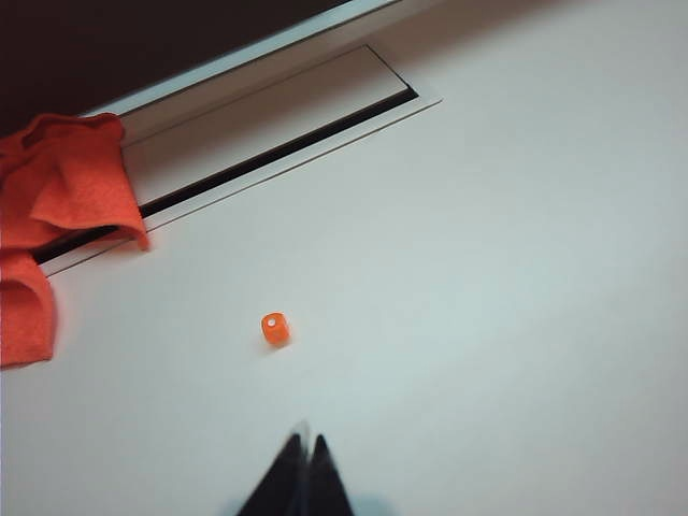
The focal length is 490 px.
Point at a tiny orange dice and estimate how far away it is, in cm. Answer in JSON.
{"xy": [275, 328], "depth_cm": 25.0}
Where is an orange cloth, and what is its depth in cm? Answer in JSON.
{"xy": [62, 177], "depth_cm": 33.8}
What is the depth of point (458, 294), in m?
0.257
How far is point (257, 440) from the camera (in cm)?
23.0
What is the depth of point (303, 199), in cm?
32.0
